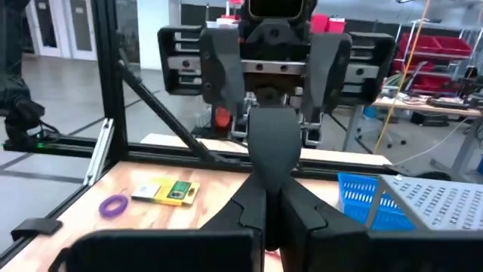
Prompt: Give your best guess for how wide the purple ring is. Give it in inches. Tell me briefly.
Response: Probably around 2.0 inches.

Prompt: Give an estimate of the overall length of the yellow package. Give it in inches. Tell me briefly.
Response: Looks like 4.6 inches.

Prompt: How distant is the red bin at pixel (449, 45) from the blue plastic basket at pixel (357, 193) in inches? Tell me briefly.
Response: ~172.7 inches

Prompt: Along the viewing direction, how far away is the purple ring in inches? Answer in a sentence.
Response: The depth is 17.8 inches.

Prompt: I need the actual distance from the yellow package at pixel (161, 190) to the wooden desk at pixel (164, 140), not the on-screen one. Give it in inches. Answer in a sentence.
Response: My estimate is 10.1 inches.

